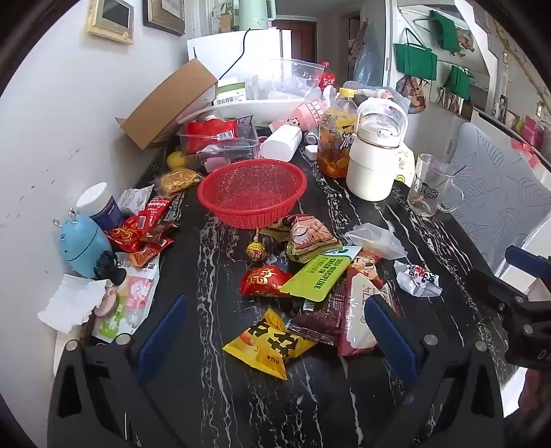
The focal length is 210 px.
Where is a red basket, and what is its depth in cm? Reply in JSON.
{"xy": [247, 193], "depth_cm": 40.7}
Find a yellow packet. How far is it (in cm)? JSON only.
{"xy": [264, 346], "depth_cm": 18.1}
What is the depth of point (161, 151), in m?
0.640
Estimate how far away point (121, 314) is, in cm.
22.4
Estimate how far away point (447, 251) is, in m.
0.289
